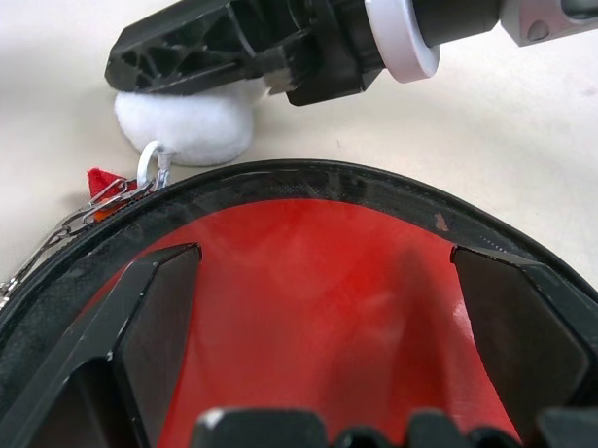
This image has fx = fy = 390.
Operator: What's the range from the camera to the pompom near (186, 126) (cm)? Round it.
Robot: 14
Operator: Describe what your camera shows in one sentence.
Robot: A large red surface with a curved black rim lies between dark gripper fingers, with a fluffy white ball, a chain and a small bit of red material beside it, and a black and white mechanical part above, all on a pale surface.
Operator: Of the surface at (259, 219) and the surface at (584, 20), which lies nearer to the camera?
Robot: surface at (584, 20)
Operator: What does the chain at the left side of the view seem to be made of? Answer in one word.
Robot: Metal
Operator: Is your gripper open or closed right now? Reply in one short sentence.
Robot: My gripper is open.
